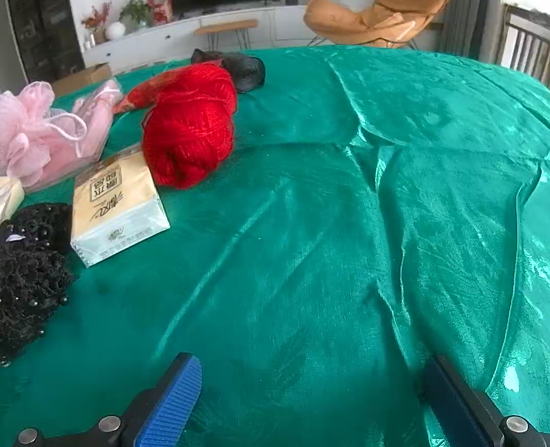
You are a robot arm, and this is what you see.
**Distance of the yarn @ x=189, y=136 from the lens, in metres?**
0.176 m from the camera.

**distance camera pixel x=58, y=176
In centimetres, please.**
It's roughly 23.1 cm from the lens.

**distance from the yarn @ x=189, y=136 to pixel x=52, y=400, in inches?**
My estimate is 6.1 in.

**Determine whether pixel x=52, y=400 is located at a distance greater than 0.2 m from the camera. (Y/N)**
N.

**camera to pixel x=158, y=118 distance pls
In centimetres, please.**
The camera is 18.0 cm from pixel x=158, y=118.

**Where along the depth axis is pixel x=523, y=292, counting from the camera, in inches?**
Around 4.6 in.

